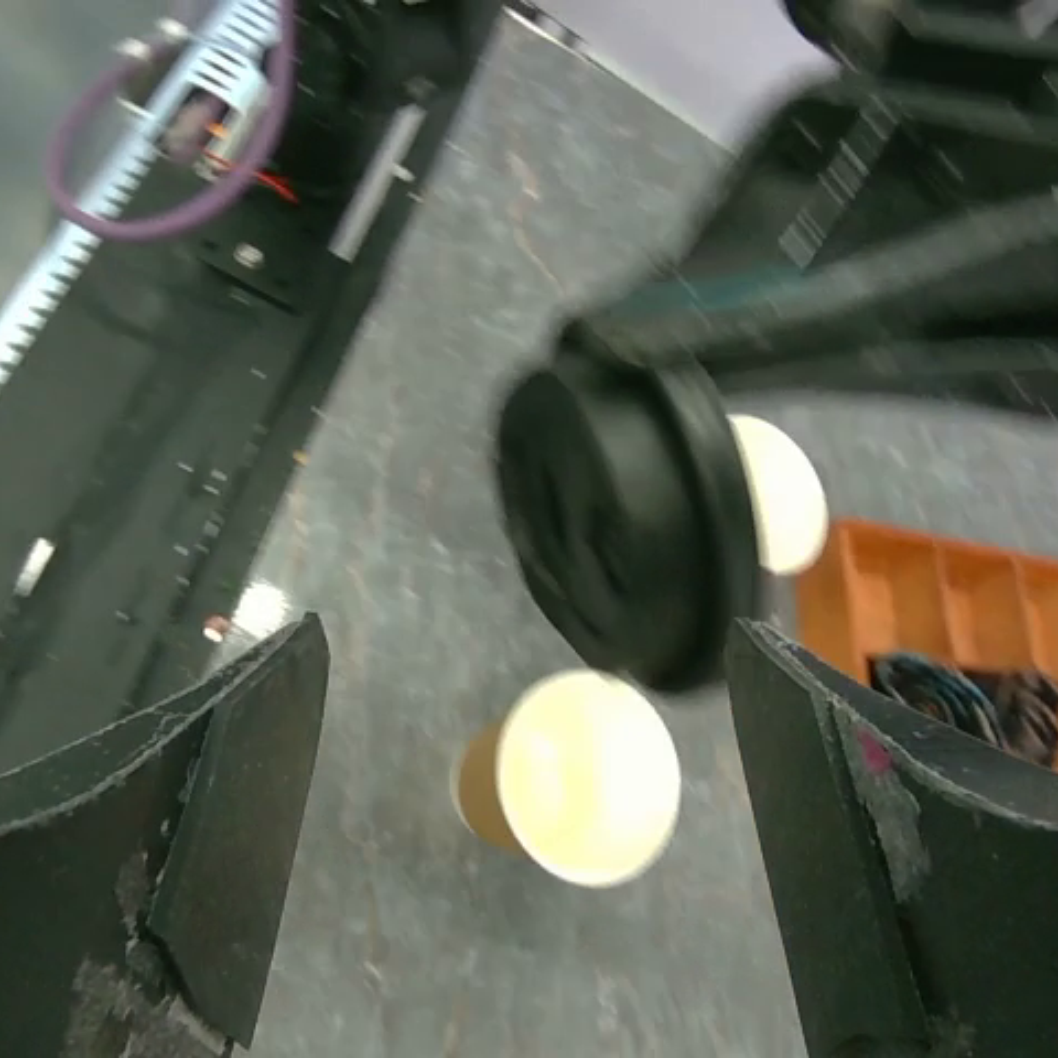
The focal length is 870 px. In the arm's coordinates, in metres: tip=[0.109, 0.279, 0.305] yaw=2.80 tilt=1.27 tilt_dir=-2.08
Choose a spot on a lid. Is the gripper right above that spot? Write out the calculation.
Lid: pixel (627, 523)
Going straight down, the gripper lands at: (228, 783)
Offset right in the image ≈ 0.013 m
Offset up in the image ≈ 0.021 m
Image right, in the arm's axes = (cos(yaw), sin(yaw)) = (cos(2.80), sin(2.80)) = (-0.942, 0.335)
Image up, in the arm's axes = (-sin(yaw), cos(yaw)) = (-0.335, -0.942)
Move = offset right × image right + offset up × image up = 0.013 × (-0.942, 0.335) + 0.021 × (-0.335, -0.942) = (-0.019, -0.015) m
Goal = tip + move = (0.109, 0.279) + (-0.019, -0.015) = (0.090, 0.264) m
Length of the move = √((-0.019)² + (-0.015)²) = 0.024 m
Lined up (within 0.02 m)? 0.024 ≥ 0.02, so no
